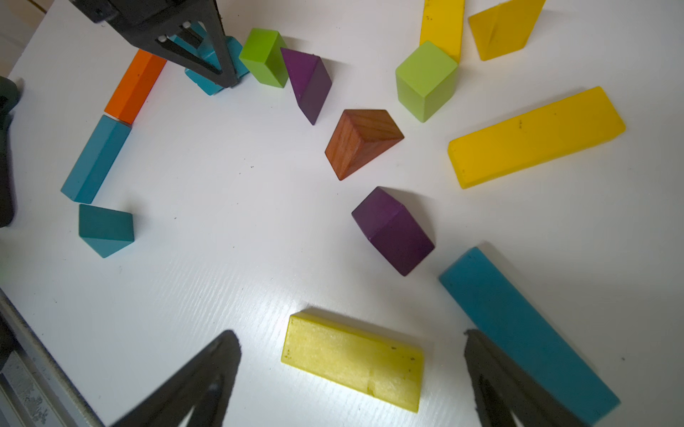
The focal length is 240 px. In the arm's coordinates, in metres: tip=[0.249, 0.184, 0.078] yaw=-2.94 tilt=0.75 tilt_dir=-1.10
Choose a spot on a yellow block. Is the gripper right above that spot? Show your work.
Yellow block: pixel (353, 361)
Spot straight below the gripper: (375, 317)
Gap right in the image ≈ -0.012 m
Gap up in the image ≈ -0.022 m
Image right, in the arm's axes = (cos(yaw), sin(yaw)) = (cos(-2.94), sin(-2.94)) = (-0.980, -0.200)
Image up, in the arm's axes = (-sin(yaw), cos(yaw)) = (0.200, -0.980)
Move = gap right * image right + gap up * image up = -0.012 * (-0.980, -0.200) + (-0.022) * (0.200, -0.980) = (0.007, 0.024) m
Target = tip + move = (0.249, 0.184) + (0.007, 0.024) = (0.256, 0.208) m
Length of the move = sqrt(0.007^2 + 0.024^2) = 0.025 m
Lined up (within 0.02 m)? 0.025 >= 0.02, so no
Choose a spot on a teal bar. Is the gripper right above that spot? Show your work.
Teal bar: pixel (524, 332)
Spot straight below the gripper: (375, 317)
Gap right in the image ≈ 0.084 m
Gap up in the image ≈ -0.002 m
Image right, in the arm's axes = (cos(yaw), sin(yaw)) = (cos(-2.94), sin(-2.94)) = (-0.980, -0.200)
Image up, in the arm's axes = (-sin(yaw), cos(yaw)) = (0.200, -0.980)
Move = gap right * image right + gap up * image up = 0.084 * (-0.980, -0.200) + (-0.002) * (0.200, -0.980) = (-0.083, -0.015) m
Target = tip + move = (0.249, 0.184) + (-0.083, -0.015) = (0.166, 0.169) m
Length of the move = sqrt((-0.083)^2 + (-0.015)^2) = 0.084 m
Lined up (within 0.02 m)? 0.084 >= 0.02, so no
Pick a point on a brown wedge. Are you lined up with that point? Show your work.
Brown wedge: pixel (360, 142)
Spot straight below the gripper: (375, 317)
Gap right in the image ≈ -0.003 m
Gap up in the image ≈ 0.107 m
Image right, in the arm's axes = (cos(yaw), sin(yaw)) = (cos(-2.94), sin(-2.94)) = (-0.980, -0.200)
Image up, in the arm's axes = (-sin(yaw), cos(yaw)) = (0.200, -0.980)
Move = gap right * image right + gap up * image up = -0.003 * (-0.980, -0.200) + 0.107 * (0.200, -0.980) = (0.024, -0.104) m
Target = tip + move = (0.249, 0.184) + (0.024, -0.104) = (0.273, 0.080) m
Length of the move = sqrt(0.024^2 + (-0.104)^2) = 0.107 m
Lined up (within 0.02 m)? 0.107 >= 0.02, so no
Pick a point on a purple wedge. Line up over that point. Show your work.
Purple wedge: pixel (393, 229)
Spot straight below the gripper: (375, 317)
Gap right in the image ≈ 0.017 m
Gap up in the image ≈ 0.052 m
Image right, in the arm's axes = (cos(yaw), sin(yaw)) = (cos(-2.94), sin(-2.94)) = (-0.980, -0.200)
Image up, in the arm's axes = (-sin(yaw), cos(yaw)) = (0.200, -0.980)
Move = gap right * image right + gap up * image up = 0.017 * (-0.980, -0.200) + 0.052 * (0.200, -0.980) = (-0.006, -0.054) m
Target = tip + move = (0.249, 0.184) + (-0.006, -0.054) = (0.243, 0.130) m
Length of the move = sqrt((-0.006)^2 + (-0.054)^2) = 0.054 m
Lined up already (within 0.02 m)? 0.054 >= 0.02, so no
